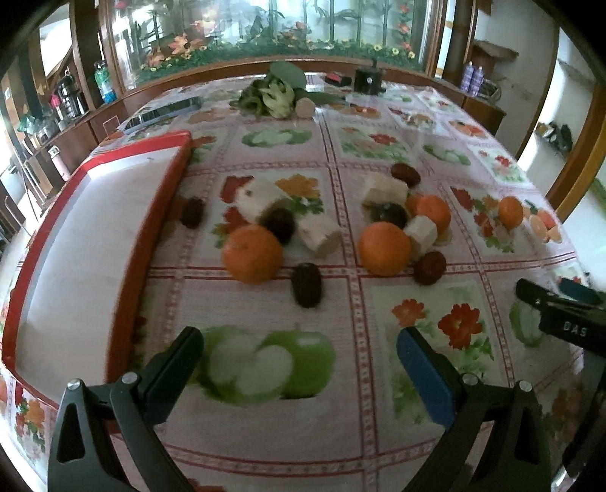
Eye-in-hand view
Input: check: width of the orange @ (251, 255) < 6cm?
Output: yes
